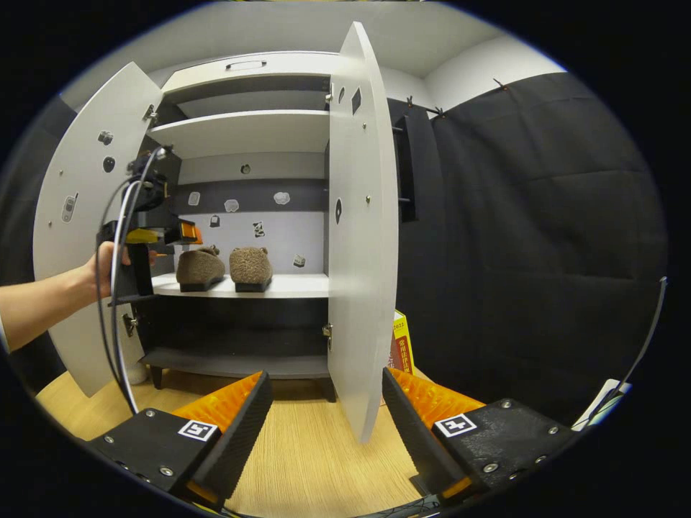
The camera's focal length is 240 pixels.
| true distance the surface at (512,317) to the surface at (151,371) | 123.8 cm |
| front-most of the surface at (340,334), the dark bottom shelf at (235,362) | The surface at (340,334) |
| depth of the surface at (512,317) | 73.0 cm |
